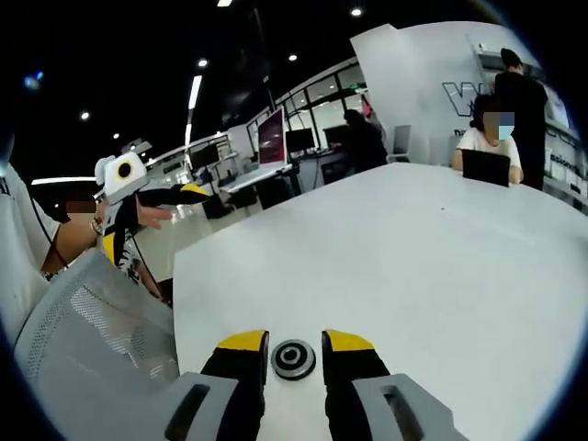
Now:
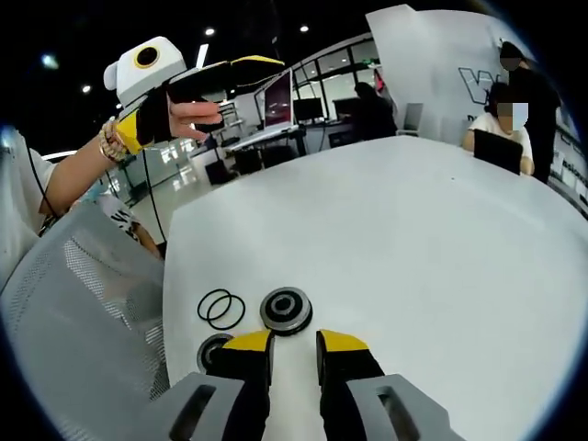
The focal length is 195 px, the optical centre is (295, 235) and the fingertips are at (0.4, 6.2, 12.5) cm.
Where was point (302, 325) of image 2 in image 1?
[308, 371]
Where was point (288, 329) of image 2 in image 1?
[295, 375]
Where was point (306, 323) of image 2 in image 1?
[311, 369]
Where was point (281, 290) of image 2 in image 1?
[288, 343]
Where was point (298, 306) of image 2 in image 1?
[303, 356]
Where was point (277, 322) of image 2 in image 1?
[285, 370]
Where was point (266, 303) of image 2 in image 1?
[276, 354]
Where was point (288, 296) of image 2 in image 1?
[295, 348]
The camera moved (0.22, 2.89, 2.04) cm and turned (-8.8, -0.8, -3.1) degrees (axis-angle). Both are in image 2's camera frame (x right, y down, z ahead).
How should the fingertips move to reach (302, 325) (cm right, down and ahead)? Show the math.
Match in image 1: (308, 371)
Lens distortion: too large to triangulate
Depth by eye ≈ 13.9 cm
Right of the camera ≈ 0.5 cm
Down from the camera ≈ 7.0 cm
Offset = (right, down, depth) - fingertips = (0.5, 7.0, 13.9) - (0.4, 6.2, 12.5) = (0.1, 0.8, 1.4) cm
Between the fingers? maybe
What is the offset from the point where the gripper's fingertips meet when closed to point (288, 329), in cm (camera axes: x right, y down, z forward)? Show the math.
Match in image 1: (295, 375)
Lens distortion: too large to triangulate
Depth by eye ≈ 13.5 cm
Right of the camera ≈ -0.6 cm
Down from the camera ≈ 7.1 cm
Offset = (right, down, depth) - fingertips = (-0.6, 7.1, 13.5) - (0.4, 6.2, 12.5) = (-1.0, 0.9, 1.0) cm
Between the fingers? maybe
